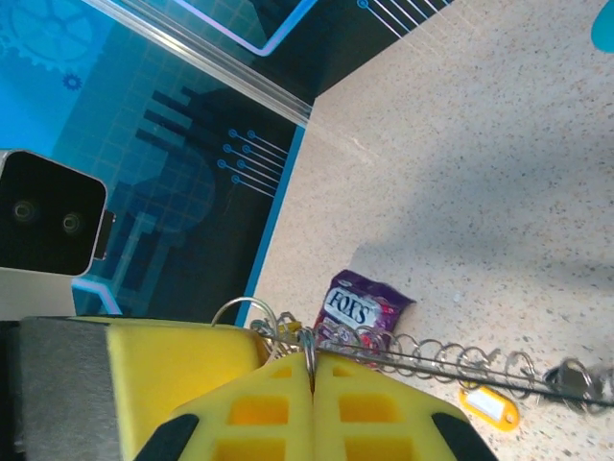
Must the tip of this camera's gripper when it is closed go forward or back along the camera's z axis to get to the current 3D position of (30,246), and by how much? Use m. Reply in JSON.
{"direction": "forward", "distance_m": 0.042}

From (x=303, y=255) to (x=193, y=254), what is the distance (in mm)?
256

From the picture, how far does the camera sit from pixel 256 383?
0.075 meters

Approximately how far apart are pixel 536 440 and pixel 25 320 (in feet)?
0.972

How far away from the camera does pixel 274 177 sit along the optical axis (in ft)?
2.803

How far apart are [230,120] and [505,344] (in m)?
0.697

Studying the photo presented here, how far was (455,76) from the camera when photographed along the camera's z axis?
0.458 m

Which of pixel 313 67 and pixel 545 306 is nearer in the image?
pixel 545 306

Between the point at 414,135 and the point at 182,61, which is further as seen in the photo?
the point at 182,61

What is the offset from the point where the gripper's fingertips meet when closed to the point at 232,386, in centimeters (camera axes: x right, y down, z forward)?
(-1.6, -0.5, -2.0)

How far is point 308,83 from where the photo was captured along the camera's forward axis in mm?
796

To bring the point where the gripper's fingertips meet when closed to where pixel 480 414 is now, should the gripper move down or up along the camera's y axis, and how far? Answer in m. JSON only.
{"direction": "down", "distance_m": 0.103}

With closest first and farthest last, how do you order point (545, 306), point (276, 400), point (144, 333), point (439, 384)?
point (276, 400)
point (144, 333)
point (545, 306)
point (439, 384)

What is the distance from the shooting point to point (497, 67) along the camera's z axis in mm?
404

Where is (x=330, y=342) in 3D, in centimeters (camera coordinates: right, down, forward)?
(2.4, 11.5, 40.2)

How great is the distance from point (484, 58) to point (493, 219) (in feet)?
0.685

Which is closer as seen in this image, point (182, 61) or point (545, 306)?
point (545, 306)

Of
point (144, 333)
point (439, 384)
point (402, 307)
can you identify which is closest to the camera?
point (144, 333)

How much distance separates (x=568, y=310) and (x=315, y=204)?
43.6 centimetres

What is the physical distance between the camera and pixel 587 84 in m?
0.310

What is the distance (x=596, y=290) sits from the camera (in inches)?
9.91

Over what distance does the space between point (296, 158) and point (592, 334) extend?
0.631 m

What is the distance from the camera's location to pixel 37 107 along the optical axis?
2.084ft

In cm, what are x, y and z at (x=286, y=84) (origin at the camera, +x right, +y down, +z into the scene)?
(-4.9, -32.9, 82.5)

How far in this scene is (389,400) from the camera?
70 mm

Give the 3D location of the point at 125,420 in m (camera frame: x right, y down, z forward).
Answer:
(-0.043, 0.044, 0.088)

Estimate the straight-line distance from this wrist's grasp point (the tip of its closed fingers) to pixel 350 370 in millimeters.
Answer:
16
